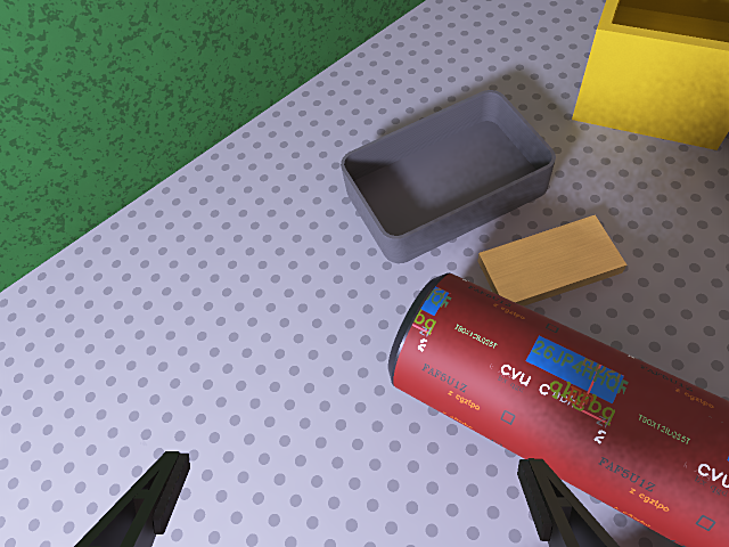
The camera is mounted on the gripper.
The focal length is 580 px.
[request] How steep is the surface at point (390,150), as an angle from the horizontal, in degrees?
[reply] ~90 degrees.
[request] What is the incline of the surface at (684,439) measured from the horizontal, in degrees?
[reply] ~6 degrees.
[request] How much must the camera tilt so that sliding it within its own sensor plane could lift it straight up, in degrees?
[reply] ~60 degrees.
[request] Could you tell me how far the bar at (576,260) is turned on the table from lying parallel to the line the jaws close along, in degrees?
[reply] ~18 degrees.
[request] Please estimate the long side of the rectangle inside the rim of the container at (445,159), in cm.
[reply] ~9 centimeters.
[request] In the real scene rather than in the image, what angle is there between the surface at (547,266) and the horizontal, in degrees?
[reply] ~0 degrees.
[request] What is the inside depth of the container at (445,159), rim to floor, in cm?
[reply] ~2 centimeters.
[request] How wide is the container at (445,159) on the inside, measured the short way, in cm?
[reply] ~6 centimeters.
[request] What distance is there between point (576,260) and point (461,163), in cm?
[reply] ~8 centimeters.
